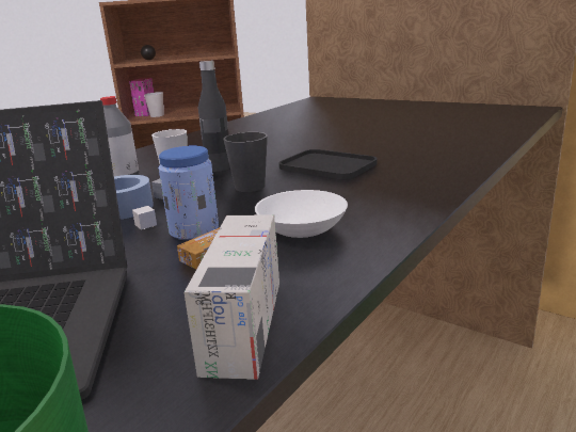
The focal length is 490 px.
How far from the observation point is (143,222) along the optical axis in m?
0.794

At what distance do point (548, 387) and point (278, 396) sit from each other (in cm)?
146.4

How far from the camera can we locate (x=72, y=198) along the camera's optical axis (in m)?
0.624

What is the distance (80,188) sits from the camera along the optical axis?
623 millimetres

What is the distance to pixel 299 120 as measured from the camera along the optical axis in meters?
1.538

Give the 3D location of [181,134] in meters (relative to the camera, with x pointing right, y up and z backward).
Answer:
(-0.211, 0.161, -0.966)

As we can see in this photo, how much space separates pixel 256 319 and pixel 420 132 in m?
0.963

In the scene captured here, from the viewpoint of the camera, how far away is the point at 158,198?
93.1 centimetres

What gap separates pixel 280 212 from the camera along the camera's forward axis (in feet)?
2.598

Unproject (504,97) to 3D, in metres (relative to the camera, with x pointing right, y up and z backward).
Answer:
(0.666, 0.367, -1.545)

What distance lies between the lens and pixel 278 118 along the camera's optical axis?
1.575 meters

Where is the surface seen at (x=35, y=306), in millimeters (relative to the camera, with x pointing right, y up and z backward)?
(-296, -106, -568)

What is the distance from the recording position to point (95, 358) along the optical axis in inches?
18.72

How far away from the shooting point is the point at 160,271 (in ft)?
2.162
